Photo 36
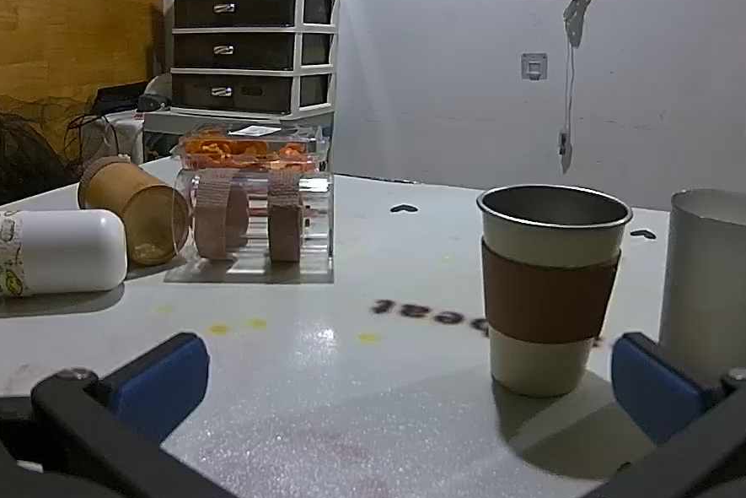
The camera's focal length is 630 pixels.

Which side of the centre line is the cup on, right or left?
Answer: Right.
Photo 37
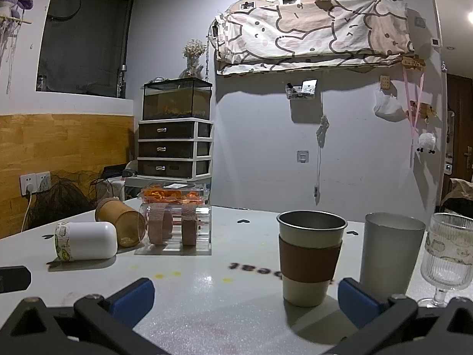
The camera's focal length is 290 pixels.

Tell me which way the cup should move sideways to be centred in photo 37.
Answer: Left.
